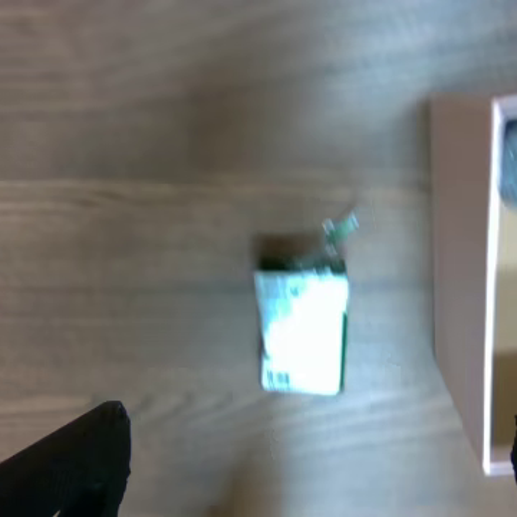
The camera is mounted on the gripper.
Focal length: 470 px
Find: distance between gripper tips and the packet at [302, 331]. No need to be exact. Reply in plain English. Straight-line range from the fingertips to the packet at [302, 331]: 20 centimetres.
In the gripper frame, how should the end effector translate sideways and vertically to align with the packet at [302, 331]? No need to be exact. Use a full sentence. The alignment correction needed for the packet at [302, 331] in the gripper's own frame is 1 centimetre left and 10 centimetres down.
